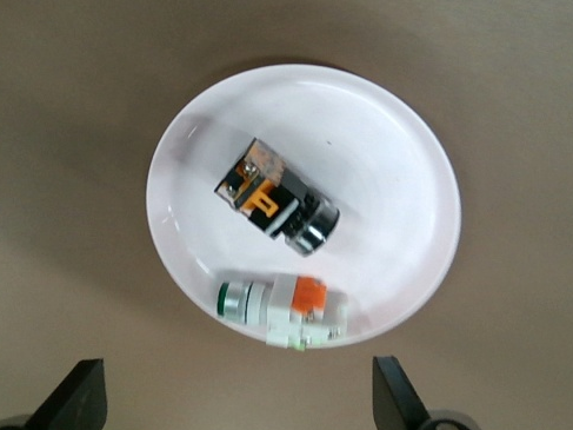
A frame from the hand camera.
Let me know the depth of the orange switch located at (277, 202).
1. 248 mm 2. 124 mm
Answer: 1. 248 mm
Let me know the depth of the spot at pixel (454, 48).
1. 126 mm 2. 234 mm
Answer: 2. 234 mm
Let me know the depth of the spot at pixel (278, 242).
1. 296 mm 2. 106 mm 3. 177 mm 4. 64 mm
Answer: 1. 296 mm
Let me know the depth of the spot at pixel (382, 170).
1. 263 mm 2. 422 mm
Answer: 1. 263 mm
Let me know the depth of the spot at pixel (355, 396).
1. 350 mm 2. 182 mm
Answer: 1. 350 mm
